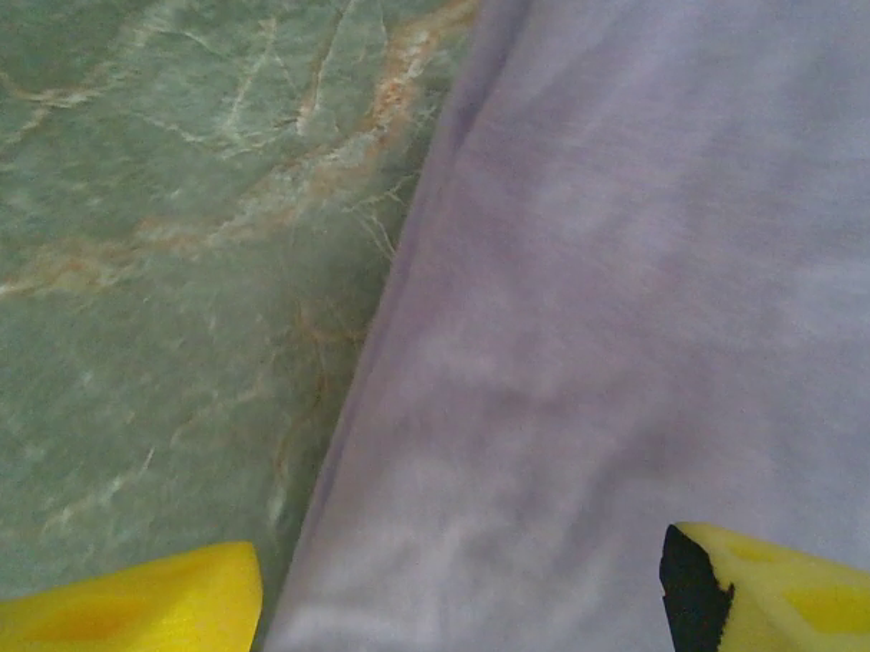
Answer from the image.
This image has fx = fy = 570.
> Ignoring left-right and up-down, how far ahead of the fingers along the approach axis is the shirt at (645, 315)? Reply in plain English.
Along the tool axis, the shirt at (645, 315) sits beyond the tool tip by 39 mm.
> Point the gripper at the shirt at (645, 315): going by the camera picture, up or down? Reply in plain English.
In the camera picture, the jaws need to travel toward the shirt at (645, 315) by going up.
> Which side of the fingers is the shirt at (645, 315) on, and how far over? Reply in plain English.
Centering the tool tip on the shirt at (645, 315) calls for a sideways translation of 38 mm right.
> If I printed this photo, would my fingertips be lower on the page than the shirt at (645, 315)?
Yes.
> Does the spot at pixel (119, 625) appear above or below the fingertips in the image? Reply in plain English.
The spot at pixel (119, 625) appears below the fingertips in the image.
